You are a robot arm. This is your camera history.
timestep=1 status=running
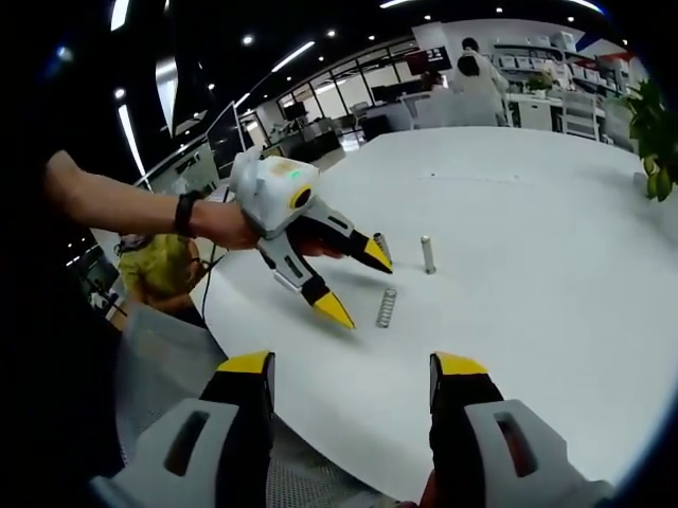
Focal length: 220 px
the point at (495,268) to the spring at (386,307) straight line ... 16 cm.
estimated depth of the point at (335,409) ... 20 cm.
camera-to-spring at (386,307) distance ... 28 cm.
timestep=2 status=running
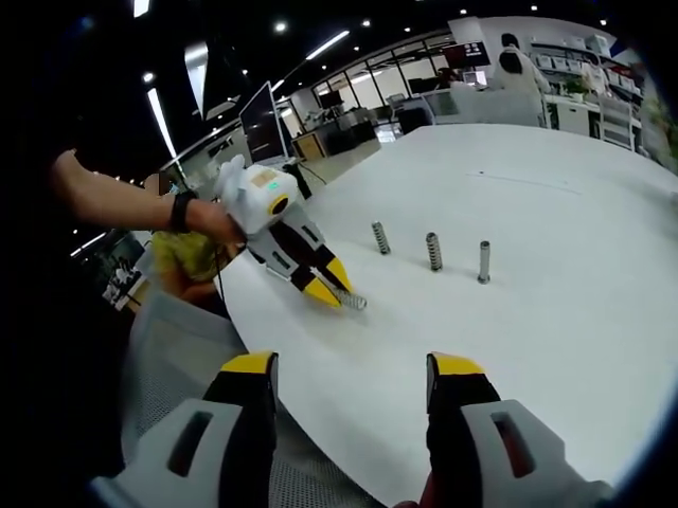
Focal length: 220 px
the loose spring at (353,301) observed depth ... 26 cm.
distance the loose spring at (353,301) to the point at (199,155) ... 635 cm.
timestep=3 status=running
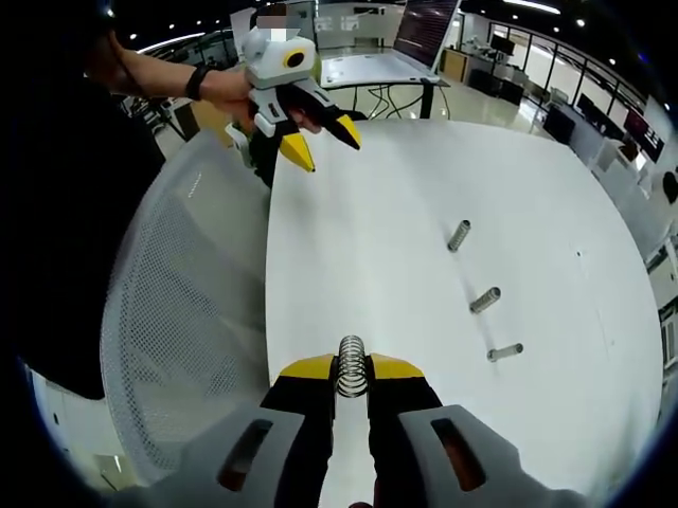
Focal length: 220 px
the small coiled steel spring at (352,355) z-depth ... 12 cm.
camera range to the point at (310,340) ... 25 cm.
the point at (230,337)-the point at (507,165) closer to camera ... The point at (230,337).
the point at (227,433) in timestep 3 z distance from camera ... 4 cm.
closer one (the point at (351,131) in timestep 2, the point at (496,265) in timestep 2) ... The point at (496,265) in timestep 2.
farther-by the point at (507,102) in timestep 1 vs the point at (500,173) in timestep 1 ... 113 cm.
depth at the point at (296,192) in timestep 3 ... 37 cm.
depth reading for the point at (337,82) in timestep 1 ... 456 cm.
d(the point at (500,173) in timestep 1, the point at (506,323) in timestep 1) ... 41 cm.
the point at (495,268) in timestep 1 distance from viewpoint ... 26 cm.
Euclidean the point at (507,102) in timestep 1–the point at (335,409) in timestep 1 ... 295 cm.
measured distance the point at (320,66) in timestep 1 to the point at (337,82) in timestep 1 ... 66 cm.
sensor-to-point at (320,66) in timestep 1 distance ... 418 cm.
